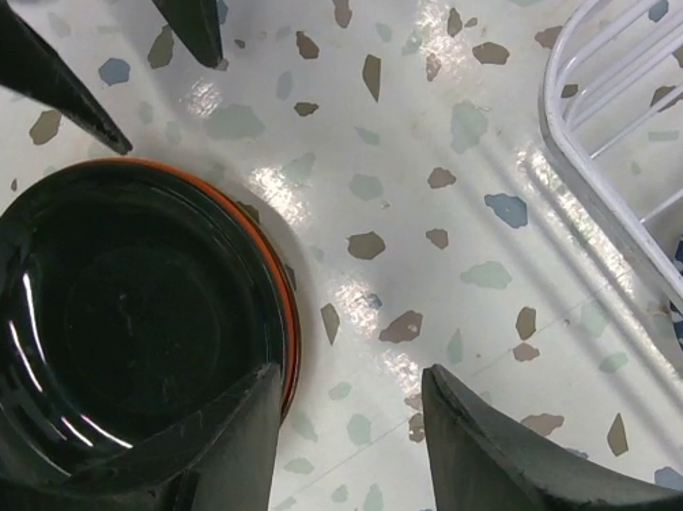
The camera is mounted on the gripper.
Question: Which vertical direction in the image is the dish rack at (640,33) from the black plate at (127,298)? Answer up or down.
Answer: up

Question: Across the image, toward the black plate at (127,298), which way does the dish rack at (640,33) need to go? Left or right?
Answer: left

